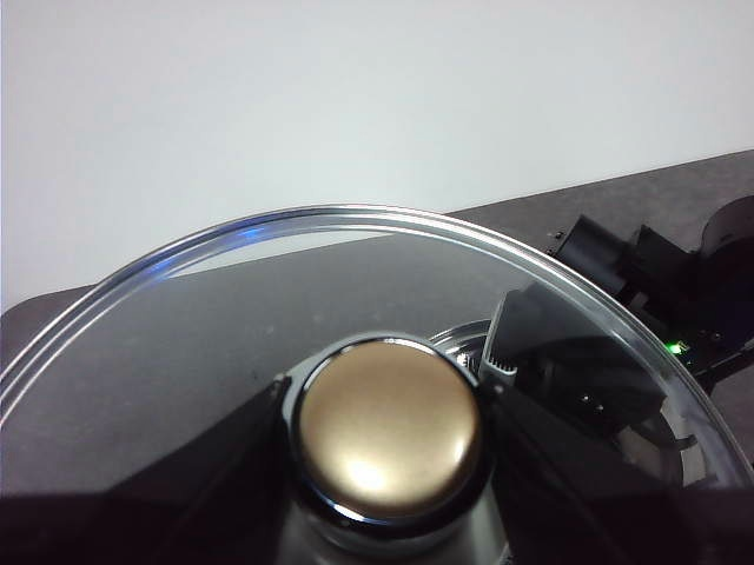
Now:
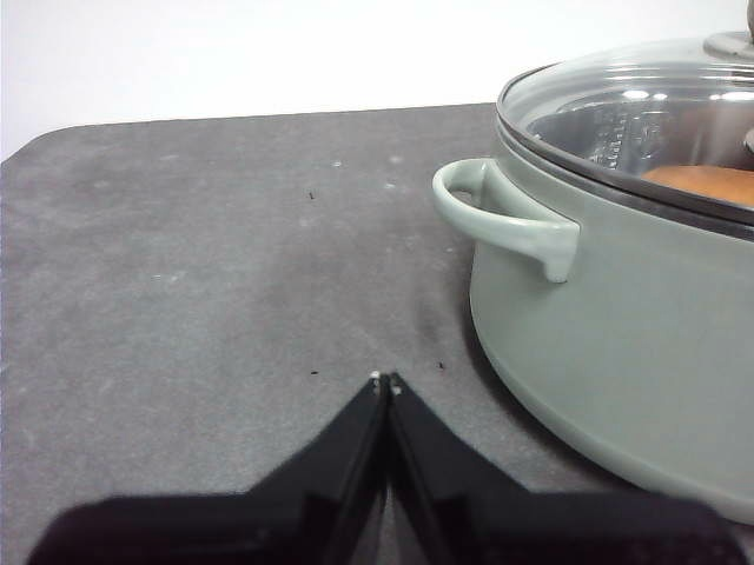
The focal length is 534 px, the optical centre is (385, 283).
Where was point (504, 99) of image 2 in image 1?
hidden
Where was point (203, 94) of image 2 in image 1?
hidden
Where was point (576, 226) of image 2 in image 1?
hidden
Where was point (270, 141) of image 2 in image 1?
[214, 309]
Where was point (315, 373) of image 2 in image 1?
out of view
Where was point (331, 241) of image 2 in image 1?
hidden
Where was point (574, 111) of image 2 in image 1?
hidden
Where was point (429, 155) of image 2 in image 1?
[346, 313]
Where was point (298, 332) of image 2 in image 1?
hidden
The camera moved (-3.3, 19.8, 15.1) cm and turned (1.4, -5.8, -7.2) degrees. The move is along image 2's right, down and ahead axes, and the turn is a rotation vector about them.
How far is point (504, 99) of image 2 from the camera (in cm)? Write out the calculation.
Same point in image 1: hidden, so can't triangulate
Depth by eye ≈ 26.7 cm
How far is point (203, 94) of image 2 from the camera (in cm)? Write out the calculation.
Same point in image 1: hidden, so can't triangulate
Depth by eye ≈ 70.6 cm
